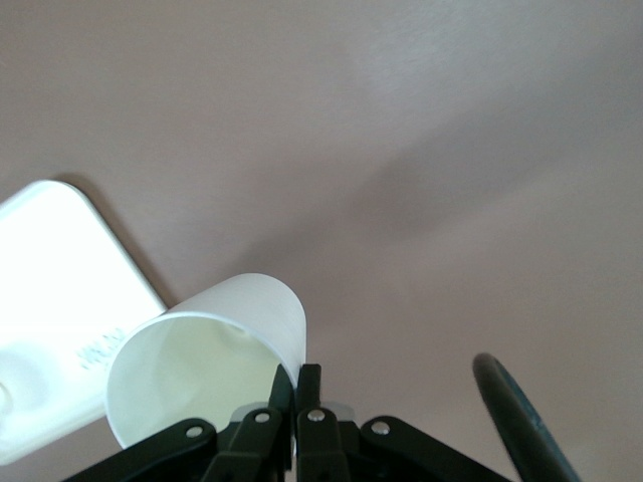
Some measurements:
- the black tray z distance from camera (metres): Not in frame.
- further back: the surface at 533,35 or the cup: surface at 533,35
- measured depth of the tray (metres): 0.372
